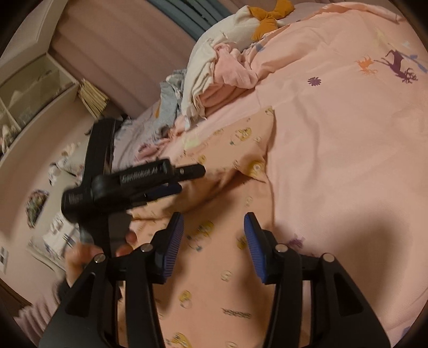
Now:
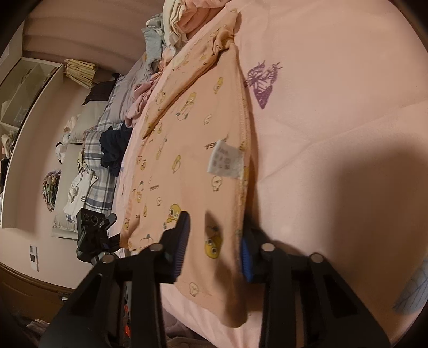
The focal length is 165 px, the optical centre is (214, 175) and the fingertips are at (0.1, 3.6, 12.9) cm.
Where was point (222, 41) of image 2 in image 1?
[251, 163]
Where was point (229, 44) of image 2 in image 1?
[260, 173]
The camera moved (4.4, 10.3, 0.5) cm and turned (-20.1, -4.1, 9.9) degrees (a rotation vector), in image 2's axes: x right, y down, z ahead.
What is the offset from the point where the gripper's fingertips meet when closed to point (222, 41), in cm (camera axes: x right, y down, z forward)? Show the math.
In image 1: (251, 163)
Lens distortion: too large to triangulate
Depth ≈ 18.5 cm
Right of the camera ≈ 1.2 cm
Down from the camera ≈ -20.0 cm
From the fingertips = (right, down, depth) - fingertips = (1.2, -20.0, 18.5) - (0.1, 3.6, 12.9) = (1.1, -23.6, 5.6) cm
Would closing now pinch that exact spot? no
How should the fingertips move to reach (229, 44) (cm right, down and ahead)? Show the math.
In image 1: (260, 173)
Lens distortion: too large to triangulate
Depth ≈ 17.1 cm
Right of the camera ≈ 2.0 cm
Down from the camera ≈ -17.9 cm
From the fingertips = (right, down, depth) - fingertips = (2.0, -17.9, 17.1) - (0.1, 3.6, 12.9) = (1.9, -21.5, 4.2) cm
Would closing now pinch that exact spot? no
